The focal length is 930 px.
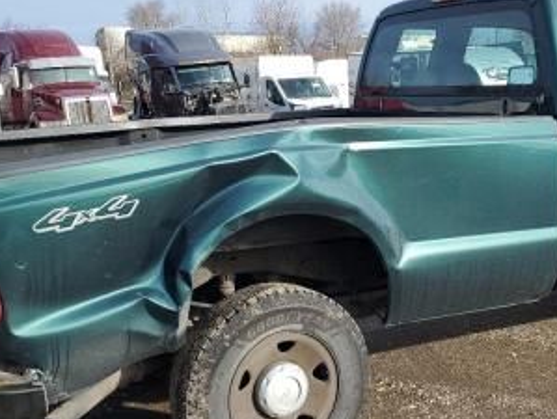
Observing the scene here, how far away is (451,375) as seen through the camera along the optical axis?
492 centimetres

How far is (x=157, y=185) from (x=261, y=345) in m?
0.74

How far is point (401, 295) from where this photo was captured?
399 centimetres

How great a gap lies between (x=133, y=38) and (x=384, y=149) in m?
24.0

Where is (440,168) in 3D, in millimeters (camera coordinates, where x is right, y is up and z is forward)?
(699, 178, 3954)

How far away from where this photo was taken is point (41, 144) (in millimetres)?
4699

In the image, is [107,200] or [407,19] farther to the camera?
[407,19]

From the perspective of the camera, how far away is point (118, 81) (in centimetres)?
4278

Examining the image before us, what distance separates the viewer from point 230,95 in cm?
2394

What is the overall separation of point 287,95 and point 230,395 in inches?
909

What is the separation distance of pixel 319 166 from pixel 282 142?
185 mm

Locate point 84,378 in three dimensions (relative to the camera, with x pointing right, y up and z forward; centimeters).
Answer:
(-70, -62, 349)

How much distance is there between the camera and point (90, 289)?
344cm

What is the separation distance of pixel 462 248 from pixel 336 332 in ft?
2.41

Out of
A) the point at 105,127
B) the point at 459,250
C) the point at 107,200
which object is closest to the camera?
the point at 107,200

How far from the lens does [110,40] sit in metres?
44.1

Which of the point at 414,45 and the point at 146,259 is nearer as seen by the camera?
the point at 146,259

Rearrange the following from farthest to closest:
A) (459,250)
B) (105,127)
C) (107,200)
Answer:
1. (105,127)
2. (459,250)
3. (107,200)

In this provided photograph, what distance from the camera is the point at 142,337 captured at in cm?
352

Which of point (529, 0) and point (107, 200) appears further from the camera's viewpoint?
point (529, 0)

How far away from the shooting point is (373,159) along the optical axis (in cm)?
381

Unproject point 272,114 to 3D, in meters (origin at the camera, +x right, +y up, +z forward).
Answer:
(-0.03, 0.62, 6.09)

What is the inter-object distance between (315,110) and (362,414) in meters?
2.21
